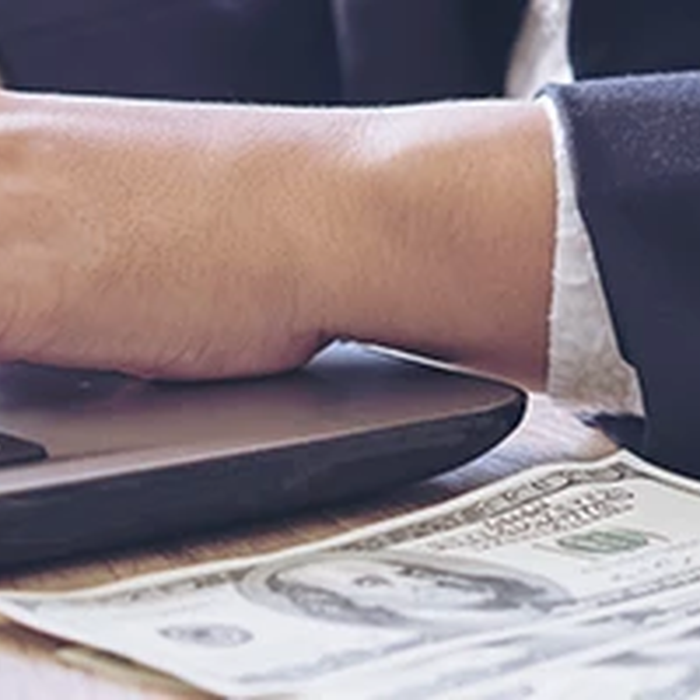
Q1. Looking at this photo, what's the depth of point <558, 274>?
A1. around 93.5 centimeters

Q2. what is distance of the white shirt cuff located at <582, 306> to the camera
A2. around 93.3 centimeters

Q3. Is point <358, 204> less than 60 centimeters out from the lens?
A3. no

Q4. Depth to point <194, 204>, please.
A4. around 92.6 centimeters

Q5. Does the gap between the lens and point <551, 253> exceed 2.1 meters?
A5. no

